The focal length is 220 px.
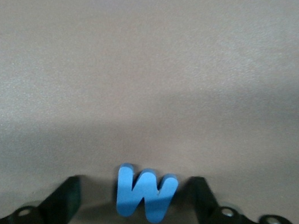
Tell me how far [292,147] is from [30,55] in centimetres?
18.5

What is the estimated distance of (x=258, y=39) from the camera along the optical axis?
14.5 cm

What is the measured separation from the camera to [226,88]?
0.146m

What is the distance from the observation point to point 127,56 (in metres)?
0.144

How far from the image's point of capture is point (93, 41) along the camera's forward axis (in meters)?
0.143

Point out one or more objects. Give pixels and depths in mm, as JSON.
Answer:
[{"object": "table", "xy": [149, 53], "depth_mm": 144}]

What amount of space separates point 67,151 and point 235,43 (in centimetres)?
13.2

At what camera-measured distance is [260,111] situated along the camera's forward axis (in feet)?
0.482

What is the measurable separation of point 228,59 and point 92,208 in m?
0.134

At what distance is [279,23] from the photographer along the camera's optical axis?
144mm

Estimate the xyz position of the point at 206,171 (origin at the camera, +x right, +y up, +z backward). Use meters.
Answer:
(0.038, -0.040, -0.148)

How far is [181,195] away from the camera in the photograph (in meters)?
0.149

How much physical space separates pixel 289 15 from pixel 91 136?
0.155 meters

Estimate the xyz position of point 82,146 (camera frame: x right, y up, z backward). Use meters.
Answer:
(-0.044, -0.023, -0.147)

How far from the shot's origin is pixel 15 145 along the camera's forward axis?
0.478ft
